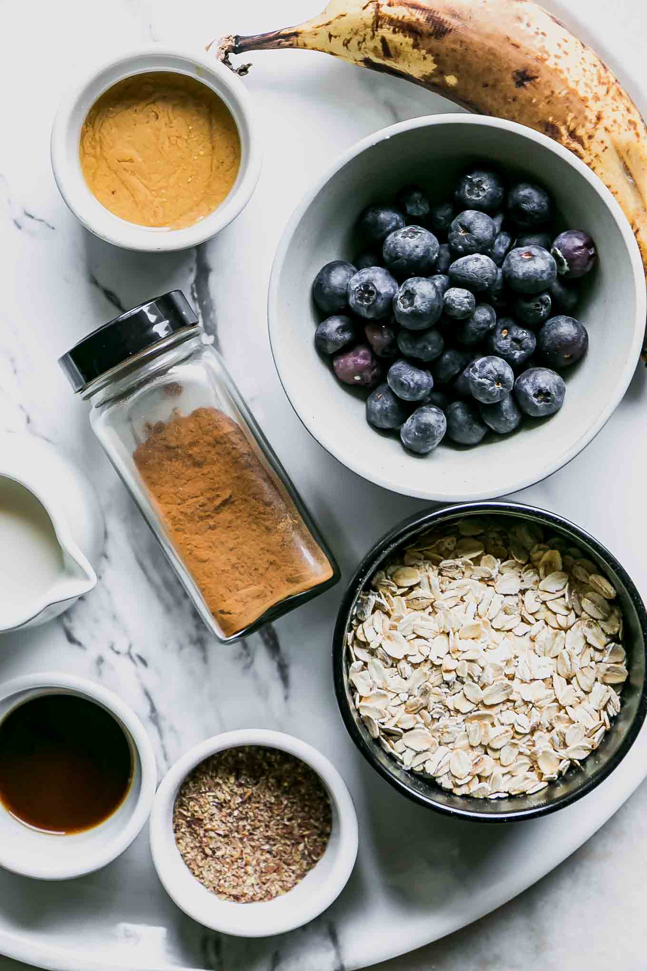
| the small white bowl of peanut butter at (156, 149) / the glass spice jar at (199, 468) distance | 4.1 inches |
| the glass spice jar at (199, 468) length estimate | 4.3 inches |
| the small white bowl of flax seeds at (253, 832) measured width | 2.8 inches |
